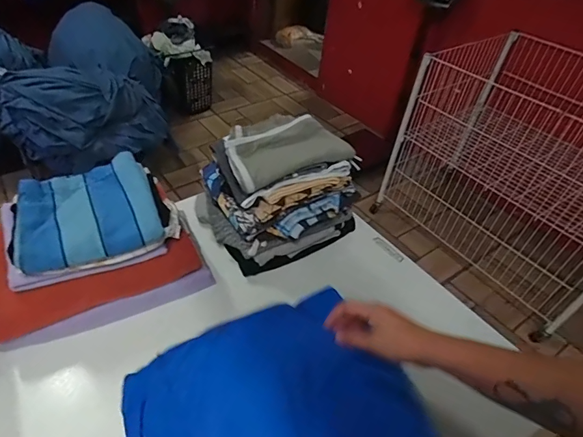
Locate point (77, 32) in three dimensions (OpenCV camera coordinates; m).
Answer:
(-1.035, -0.895, 1.794)

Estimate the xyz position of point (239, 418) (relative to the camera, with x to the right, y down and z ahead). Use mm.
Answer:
(-72, 272, 520)

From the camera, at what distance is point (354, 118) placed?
107.55 inches

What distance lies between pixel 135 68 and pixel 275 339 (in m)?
1.923

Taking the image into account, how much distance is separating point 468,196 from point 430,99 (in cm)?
55.7

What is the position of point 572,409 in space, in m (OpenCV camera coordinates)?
(0.258, 0.177, 0.381)

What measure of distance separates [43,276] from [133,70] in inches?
69.16

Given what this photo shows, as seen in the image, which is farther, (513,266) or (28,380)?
(513,266)

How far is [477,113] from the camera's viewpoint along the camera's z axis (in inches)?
73.19

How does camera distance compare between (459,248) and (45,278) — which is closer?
(45,278)

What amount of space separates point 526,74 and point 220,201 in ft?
5.487

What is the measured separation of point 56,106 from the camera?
58.53 inches

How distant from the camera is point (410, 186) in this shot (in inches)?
85.55

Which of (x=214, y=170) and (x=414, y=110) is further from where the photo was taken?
(x=414, y=110)

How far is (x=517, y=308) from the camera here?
161.8 centimetres

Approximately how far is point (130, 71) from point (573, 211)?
2.019m

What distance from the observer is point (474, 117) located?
1.899m

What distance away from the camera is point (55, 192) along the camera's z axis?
61.1 cm

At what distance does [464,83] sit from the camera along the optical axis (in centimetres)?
165.4

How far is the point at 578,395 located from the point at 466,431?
0.915 ft

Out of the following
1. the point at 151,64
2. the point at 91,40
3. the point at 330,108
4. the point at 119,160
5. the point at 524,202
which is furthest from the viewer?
the point at 330,108

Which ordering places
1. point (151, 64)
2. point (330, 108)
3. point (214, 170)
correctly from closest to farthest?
point (214, 170) → point (151, 64) → point (330, 108)

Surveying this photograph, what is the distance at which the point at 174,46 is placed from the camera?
2.387 meters
